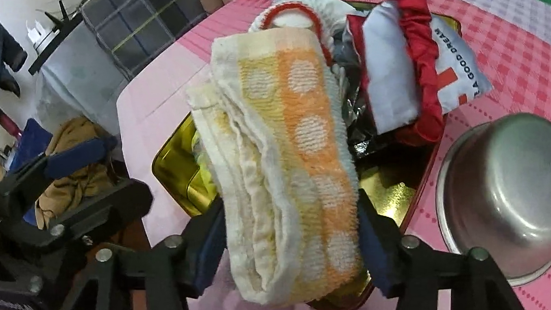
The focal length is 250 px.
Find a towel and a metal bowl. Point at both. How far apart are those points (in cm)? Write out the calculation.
Towel: pixel (267, 113), depth ≈ 10.4 cm
Metal bowl: pixel (484, 194), depth ≈ 10.5 cm
Difference in the image plane ≈ 12.5 cm
Depth difference = 10.5 - 10.4 = 0.1 cm
Distance = √(difference in the image plane² + depth difference²) = √(12.5² + 0.1²) = 12.5 cm
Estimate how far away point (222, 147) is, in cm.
10.1
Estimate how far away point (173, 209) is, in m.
0.20
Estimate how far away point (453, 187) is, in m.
0.14
